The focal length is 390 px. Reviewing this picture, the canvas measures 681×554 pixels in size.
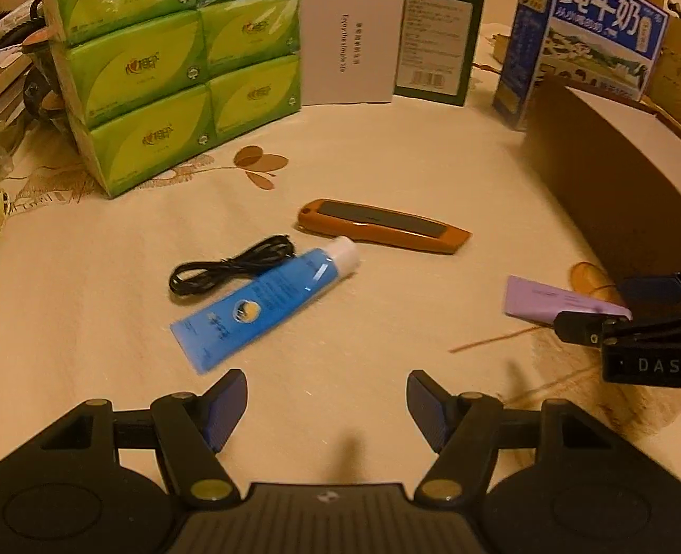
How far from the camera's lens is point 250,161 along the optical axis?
393mm

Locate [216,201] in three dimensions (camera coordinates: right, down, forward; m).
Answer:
(-0.113, -0.070, 0.346)

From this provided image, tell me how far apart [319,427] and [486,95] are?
609mm

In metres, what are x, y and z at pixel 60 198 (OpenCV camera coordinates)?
(-0.302, -0.087, 0.342)

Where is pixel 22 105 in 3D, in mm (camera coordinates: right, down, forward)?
(-467, -258, 398)

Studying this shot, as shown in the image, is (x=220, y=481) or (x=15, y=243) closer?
(x=220, y=481)

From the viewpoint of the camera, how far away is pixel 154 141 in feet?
1.129

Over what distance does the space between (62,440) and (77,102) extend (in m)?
0.328

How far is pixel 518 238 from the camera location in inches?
13.54

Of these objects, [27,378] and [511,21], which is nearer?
[27,378]

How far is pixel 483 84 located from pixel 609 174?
1.372 feet

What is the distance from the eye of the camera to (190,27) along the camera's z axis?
0.297m

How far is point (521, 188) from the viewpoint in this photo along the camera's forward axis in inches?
15.98

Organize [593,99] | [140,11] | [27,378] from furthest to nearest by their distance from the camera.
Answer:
1. [593,99]
2. [140,11]
3. [27,378]

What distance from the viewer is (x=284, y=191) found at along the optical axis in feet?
1.186

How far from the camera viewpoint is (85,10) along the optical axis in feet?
0.700

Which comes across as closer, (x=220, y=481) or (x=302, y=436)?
(x=220, y=481)

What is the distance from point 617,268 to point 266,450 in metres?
0.342

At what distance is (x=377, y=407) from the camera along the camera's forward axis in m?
0.227

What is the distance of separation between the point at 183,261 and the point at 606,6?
607 mm

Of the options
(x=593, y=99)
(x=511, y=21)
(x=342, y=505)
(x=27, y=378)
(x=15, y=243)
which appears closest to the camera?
(x=342, y=505)

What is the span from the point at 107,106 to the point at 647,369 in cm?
42.4

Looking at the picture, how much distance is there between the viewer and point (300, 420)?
21.8 cm
